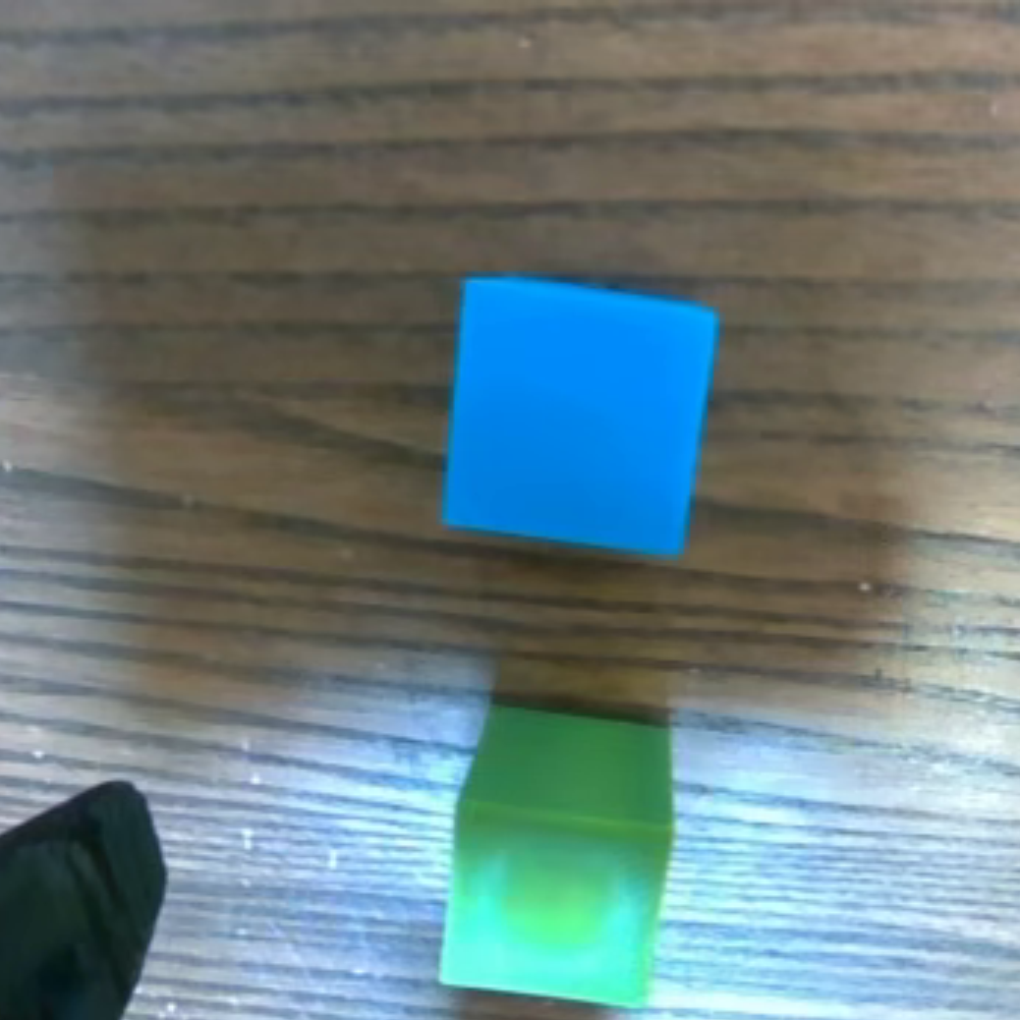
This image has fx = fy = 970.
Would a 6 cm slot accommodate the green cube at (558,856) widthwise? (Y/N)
Y
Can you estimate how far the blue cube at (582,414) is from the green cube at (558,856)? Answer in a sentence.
The distance separating the green cube at (558,856) and the blue cube at (582,414) is roughly 5.2 cm.
